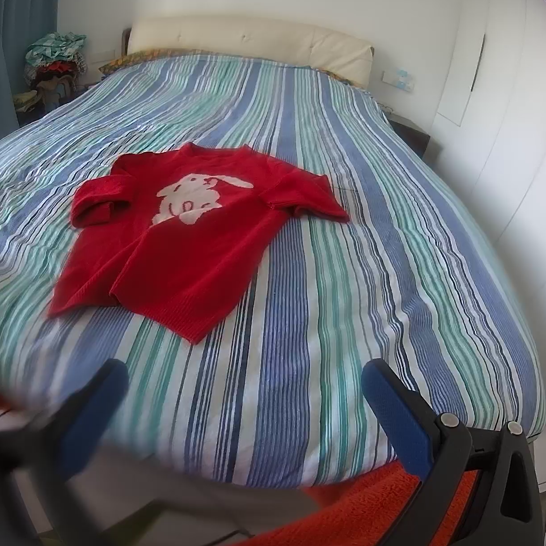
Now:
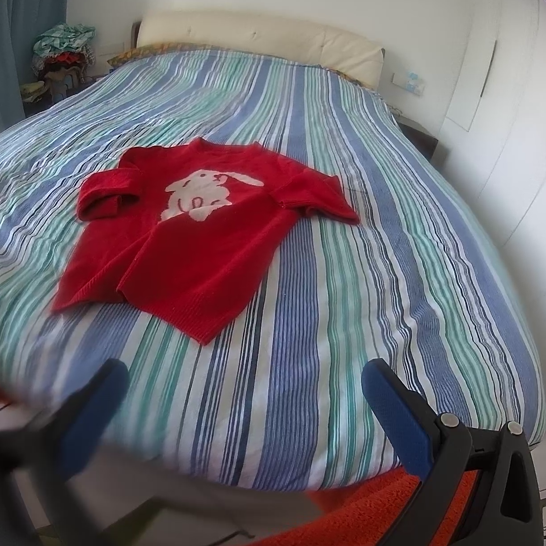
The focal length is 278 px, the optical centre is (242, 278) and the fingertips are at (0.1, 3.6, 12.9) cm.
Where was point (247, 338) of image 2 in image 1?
[237, 336]
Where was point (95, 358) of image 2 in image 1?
[90, 360]
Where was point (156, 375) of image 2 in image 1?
[148, 375]
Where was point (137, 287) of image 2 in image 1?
[129, 290]
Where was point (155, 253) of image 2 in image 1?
[147, 257]
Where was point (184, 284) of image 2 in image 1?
[174, 286]
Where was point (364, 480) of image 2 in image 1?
[359, 476]
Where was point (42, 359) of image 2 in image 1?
[39, 362]
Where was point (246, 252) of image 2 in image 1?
[236, 253]
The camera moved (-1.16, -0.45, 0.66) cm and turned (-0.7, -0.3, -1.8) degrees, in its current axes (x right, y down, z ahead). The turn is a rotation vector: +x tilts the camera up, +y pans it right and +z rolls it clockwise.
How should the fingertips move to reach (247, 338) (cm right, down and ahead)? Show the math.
In image 1: (237, 336)
Lens distortion: small
With the camera's turn undone = (237, 336) rotated by (0.7, 0.3, 1.8) degrees = (237, 332)
Disparity in x = 237 - 247 = -10 px
Pixels from centre = 237 - 242 = -5 px
Depth = (focal length * move right - pixels from centre * move ahead) / disparity = (278 * (-1.16) - (-5) * 0.66) / (-10) = (-322.48 - (-3.3)) / (-10) = -319.18 / (-10) = 31.9 cm
Right of the camera = (x - centre x) * depth / focal length = (247 - 242) * 31.9 / 278 = 0.6 cm
Down from the camera = (y - centre y) * depth / focal length = (338 - 278) * 31.9 / 278 = 6.9 cm
From the fingertips = (right, down, depth) - fingertips = (0.6, 6.9, 31.9) - (0.1, 3.6, 12.9) = (0.5, 3.3, 19.0) cm
Between the fingers? no
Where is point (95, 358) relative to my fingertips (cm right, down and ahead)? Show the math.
In image 1: (90, 360)
Lens distortion: too large to triangulate
Depth by eye: about 26.2 cm
Right of the camera: about -16.0 cm
Down from the camera: about 8.7 cm
From the fingertips = (right, down, depth) - fingertips = (-16.0, 8.7, 26.2) - (0.1, 3.6, 12.9) = (-16.1, 5.1, 13.3) cm
Between the fingers? no
